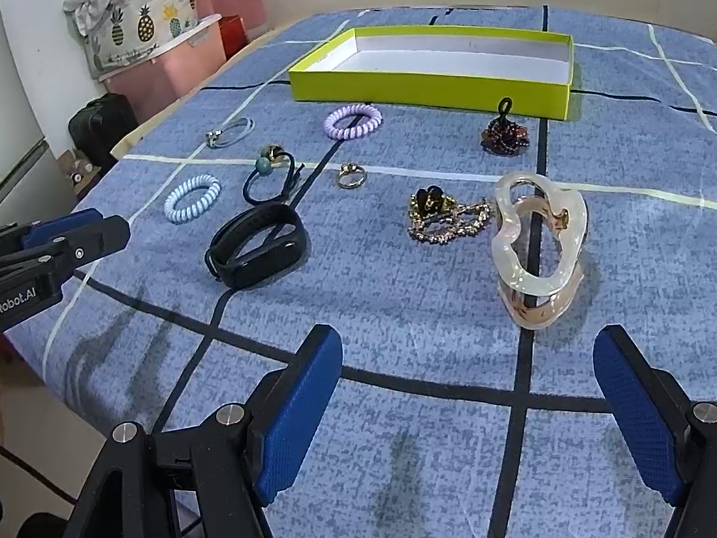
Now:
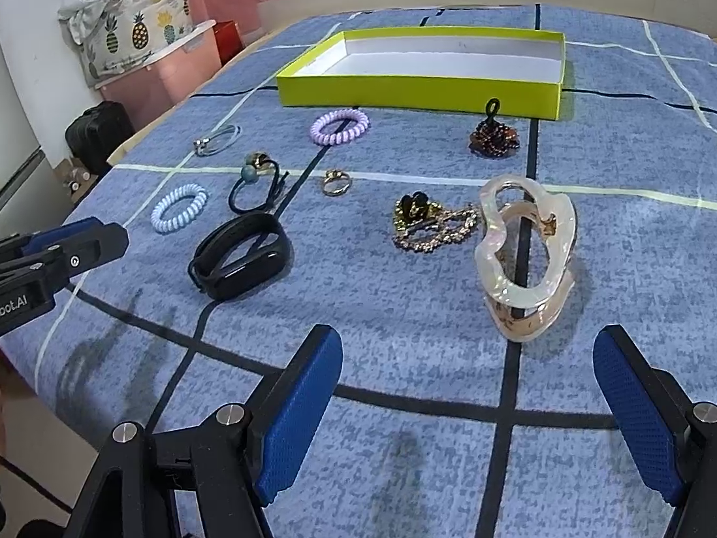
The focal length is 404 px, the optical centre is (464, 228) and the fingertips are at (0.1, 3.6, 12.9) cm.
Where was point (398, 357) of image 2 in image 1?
[415, 344]
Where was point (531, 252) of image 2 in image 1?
[542, 246]
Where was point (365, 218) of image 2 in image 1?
[381, 211]
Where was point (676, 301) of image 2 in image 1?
[680, 295]
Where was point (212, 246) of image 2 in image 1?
[228, 235]
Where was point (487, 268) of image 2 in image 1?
[503, 258]
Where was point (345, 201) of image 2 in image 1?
[360, 194]
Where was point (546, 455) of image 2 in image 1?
[558, 438]
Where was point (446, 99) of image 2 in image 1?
[457, 97]
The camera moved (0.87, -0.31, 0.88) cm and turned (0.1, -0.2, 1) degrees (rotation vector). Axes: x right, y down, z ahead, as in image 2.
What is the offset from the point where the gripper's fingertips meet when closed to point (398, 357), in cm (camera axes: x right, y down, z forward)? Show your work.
Match in image 1: (415, 344)
Lens distortion: too large to triangulate
Depth by eye ≈ 17.5 cm
Right of the camera ≈ -3.0 cm
Down from the camera ≈ 5.9 cm
From the fingertips = (right, down, depth) − fingertips = (-3.0, 5.9, 17.5) − (0.1, 3.6, 12.9) = (-3.1, 2.3, 4.6) cm
Is that point where the fingertips would close? no
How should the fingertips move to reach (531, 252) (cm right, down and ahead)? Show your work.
Match in image 1: (542, 246)
Lens distortion: small
With the camera's turn undone = (542, 246) rotated by (-0.1, 0.2, -1) degrees = (544, 245)
Parallax in x = 544 − 531 = 13 px
Pixels from centre = 544 − 464 = 80 px
Depth = (focal length × move right − pixels from centre × move ahead) / parallax = (404 × 0.87 − 80 × 0.88) / 13 = (351.48 − 70.4) / 13 = 281.08 / 13 = 21.6 cm
Right of the camera = (x − centre x) × depth / focal length = (531 − 464) × 21.6 / 404 = 3.6 cm
Down from the camera = (y − centre y) × depth / focal length = (252 − 228) × 21.6 / 404 = 1.3 cm
From the fingertips = (right, down, depth) − fingertips = (3.6, 1.3, 21.6) − (0.1, 3.6, 12.9) = (3.5, -2.3, 8.7) cm
Is that point where the fingertips would close? no
